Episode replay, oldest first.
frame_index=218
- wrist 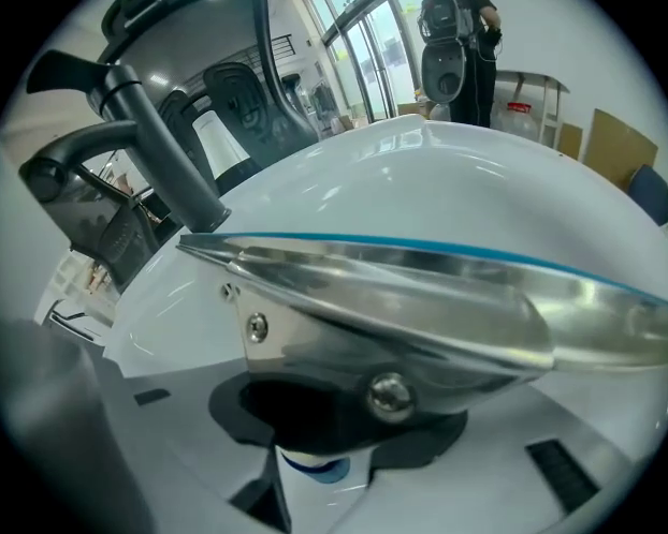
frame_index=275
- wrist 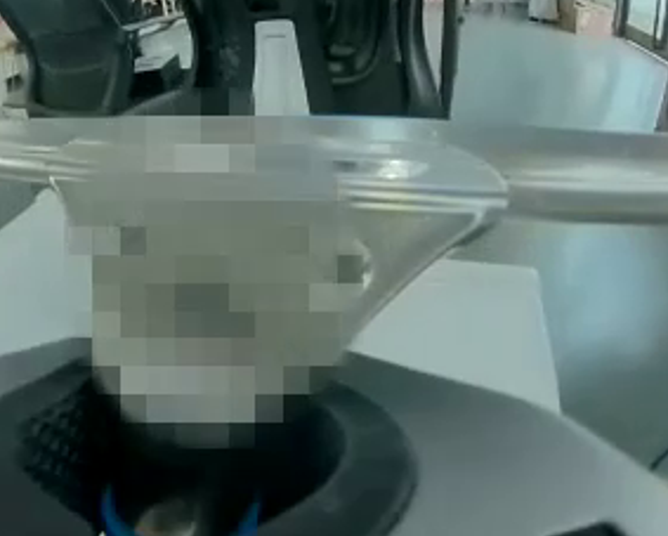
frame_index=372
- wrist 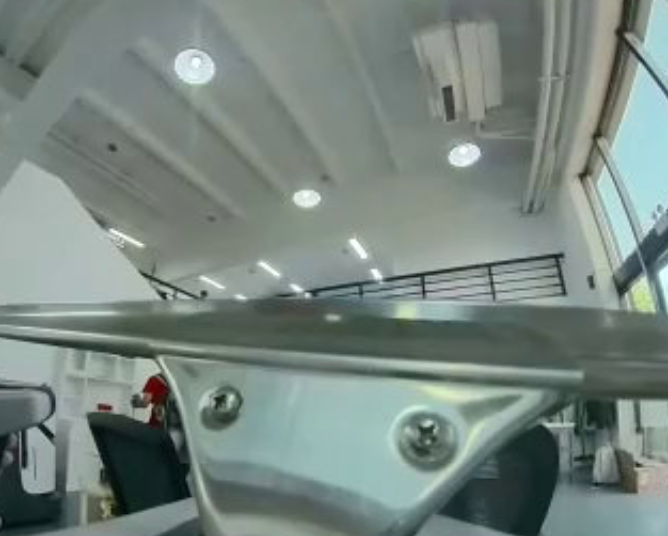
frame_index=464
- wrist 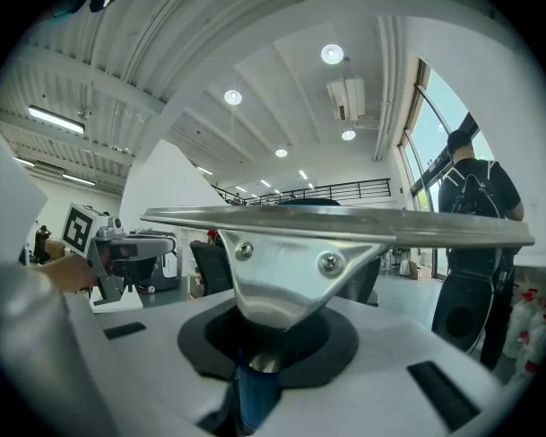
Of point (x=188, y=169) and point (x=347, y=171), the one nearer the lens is point (x=188, y=169).
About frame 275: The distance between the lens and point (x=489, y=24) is 367 cm.
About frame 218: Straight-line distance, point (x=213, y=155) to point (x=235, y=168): 6 cm.
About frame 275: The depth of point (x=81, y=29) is 55 cm.
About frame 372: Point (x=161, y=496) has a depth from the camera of 58 cm.
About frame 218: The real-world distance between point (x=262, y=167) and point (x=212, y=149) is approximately 13 cm.
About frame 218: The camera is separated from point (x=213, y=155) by 29 cm.
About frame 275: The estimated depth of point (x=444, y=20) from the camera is 66 cm.
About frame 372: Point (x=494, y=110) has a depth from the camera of 468 cm.
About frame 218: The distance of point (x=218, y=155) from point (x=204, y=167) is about 5 cm.
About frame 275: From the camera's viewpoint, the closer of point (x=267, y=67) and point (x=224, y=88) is point (x=267, y=67).
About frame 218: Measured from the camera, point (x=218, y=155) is 30 cm away.
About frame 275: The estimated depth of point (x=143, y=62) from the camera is 70 cm.
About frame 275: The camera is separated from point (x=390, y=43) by 52 cm.
